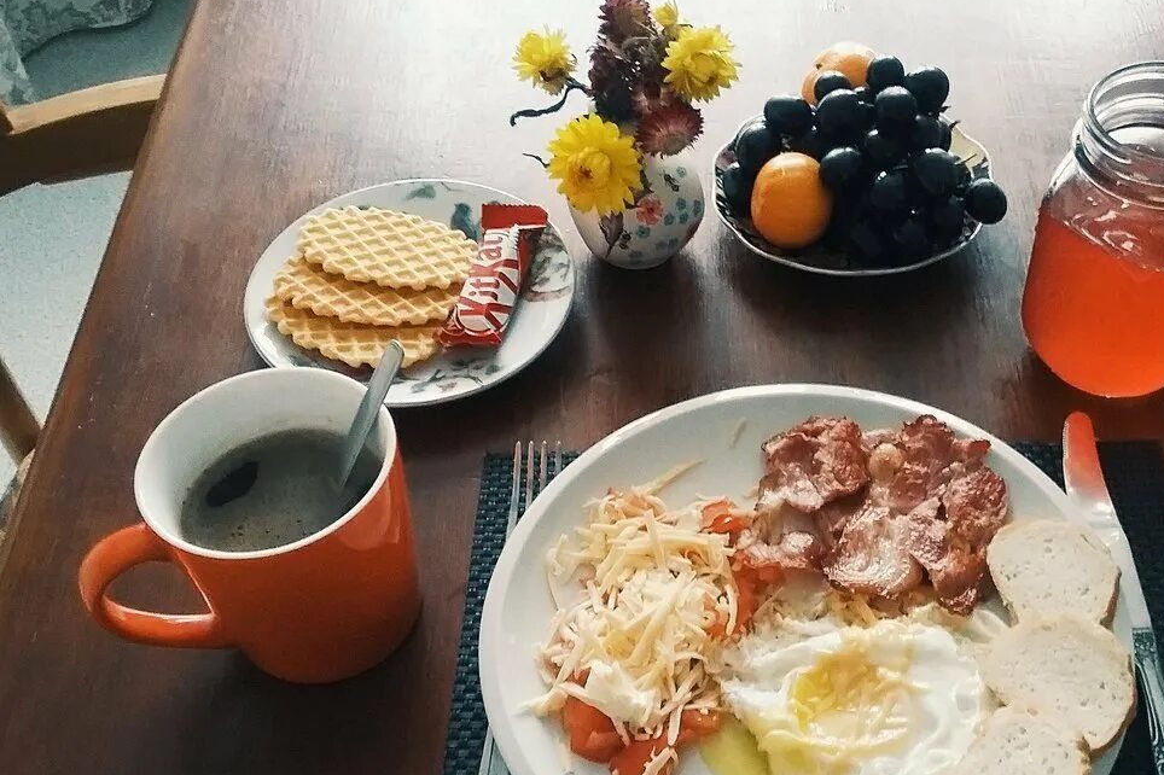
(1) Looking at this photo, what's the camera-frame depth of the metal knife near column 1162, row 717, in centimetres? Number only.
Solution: 74.0
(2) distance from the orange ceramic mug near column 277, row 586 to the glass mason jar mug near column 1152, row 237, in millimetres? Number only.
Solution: 416
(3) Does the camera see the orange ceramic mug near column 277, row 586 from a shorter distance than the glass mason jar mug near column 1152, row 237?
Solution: yes
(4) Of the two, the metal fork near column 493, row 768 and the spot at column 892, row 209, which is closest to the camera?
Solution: metal fork near column 493, row 768
